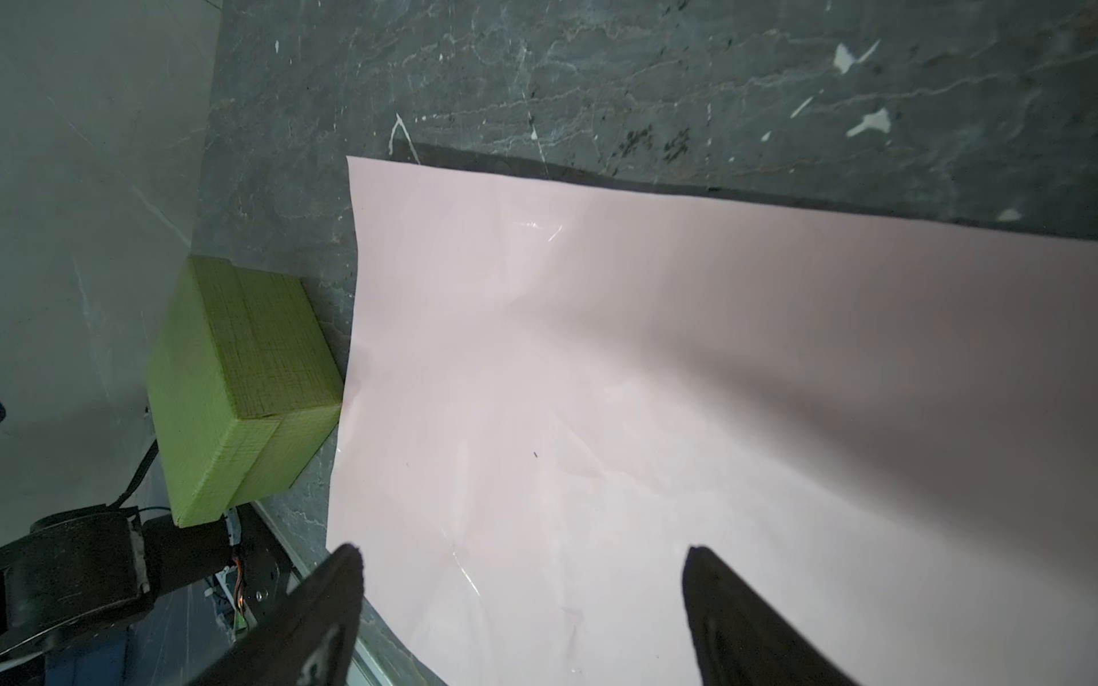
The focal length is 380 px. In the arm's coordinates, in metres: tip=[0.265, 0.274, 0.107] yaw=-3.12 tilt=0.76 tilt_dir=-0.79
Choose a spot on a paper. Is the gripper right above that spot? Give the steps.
Paper: at (638, 377)
Spot straight below the gripper: (636, 472)
Offset right in the picture ≈ 0.002 m
Offset up in the picture ≈ 0.040 m
Picture right, in the arm's axes = (cos(yaw), sin(yaw)) = (cos(-3.12), sin(-3.12)) = (-1.000, -0.022)
Picture up, in the arm's axes = (-sin(yaw), cos(yaw)) = (0.022, -1.000)
Move = offset right · picture right + offset up · picture up = 0.002 · (-1.000, -0.022) + 0.040 · (0.022, -1.000) = (-0.001, -0.040) m
Target = tip + move = (0.265, 0.274) + (-0.001, -0.040) = (0.264, 0.234) m
Length of the move = √((-0.001)² + (-0.040)²) = 0.040 m
Lined up (within 0.02 m)? 0.040 ≥ 0.02, so no
